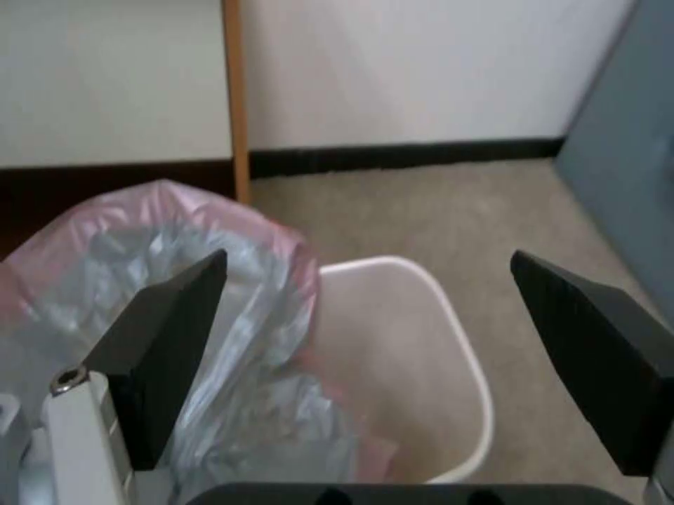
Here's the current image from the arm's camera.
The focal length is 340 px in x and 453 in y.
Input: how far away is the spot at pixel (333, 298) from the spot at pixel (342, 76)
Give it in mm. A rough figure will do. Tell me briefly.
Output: ~471 millimeters
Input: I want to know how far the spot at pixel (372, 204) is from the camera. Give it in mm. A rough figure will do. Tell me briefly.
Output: 753 millimeters or so.
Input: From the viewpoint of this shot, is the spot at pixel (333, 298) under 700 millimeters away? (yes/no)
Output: yes
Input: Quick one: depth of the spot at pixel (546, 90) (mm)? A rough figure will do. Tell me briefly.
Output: Somewhere near 806 millimeters.
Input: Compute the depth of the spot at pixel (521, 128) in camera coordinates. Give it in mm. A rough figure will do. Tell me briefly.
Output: I'd say 857 millimeters.
